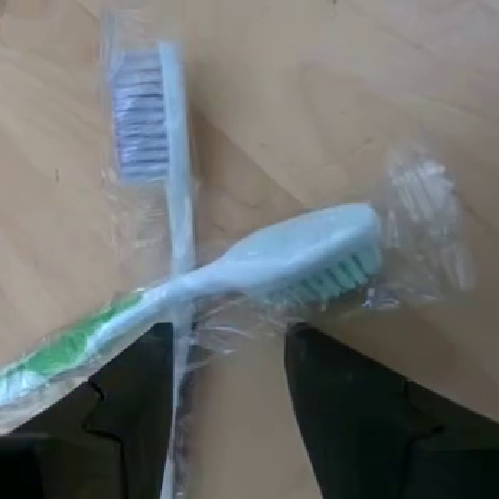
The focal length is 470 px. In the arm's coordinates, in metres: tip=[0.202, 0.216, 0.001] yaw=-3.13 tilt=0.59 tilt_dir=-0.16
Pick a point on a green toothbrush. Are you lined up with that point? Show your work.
Green toothbrush: at (182, 293)
Spot straight below the gripper: (235, 333)
Gap right in the image ≈ -0.011 m
Gap up in the image ≈ 0.011 m
Image right, in the arm's axes = (cos(yaw), sin(yaw)) = (cos(-3.13), sin(-3.13)) = (-1.000, -0.012)
Image up, in the arm's axes = (-sin(yaw), cos(yaw)) = (0.012, -1.000)
Move = gap right * image right + gap up * image up = -0.011 * (-1.000, -0.012) + 0.011 * (0.012, -1.000) = (0.011, -0.011) m
New position = tip + move = (0.202, 0.216) + (0.011, -0.011) = (0.213, 0.205) m
Length of the move = sqrt(0.011^2 + (-0.011)^2) = 0.016 m
Lined up (within 0.02 m)? 0.016 < 0.02, so yes
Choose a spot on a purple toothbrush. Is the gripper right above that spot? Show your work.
Purple toothbrush: at (160, 159)
Spot straight below the gripper: (235, 333)
Gap right in the image ≈ -0.020 m
Gap up in the image ≈ 0.041 m
Image right, in the arm's axes = (cos(yaw), sin(yaw)) = (cos(-3.13), sin(-3.13)) = (-1.000, -0.012)
Image up, in the arm's axes = (-sin(yaw), cos(yaw)) = (0.012, -1.000)
Move = gap right * image right + gap up * image up = -0.020 * (-1.000, -0.012) + 0.041 * (0.012, -1.000) = (0.020, -0.041) m
New position = tip + move = (0.202, 0.216) + (0.020, -0.041) = (0.222, 0.175) m
Length of the move = sqrt(0.020^2 + (-0.041)^2) = 0.046 m
Lined up (within 0.02 m)? 0.046 >= 0.02, so no
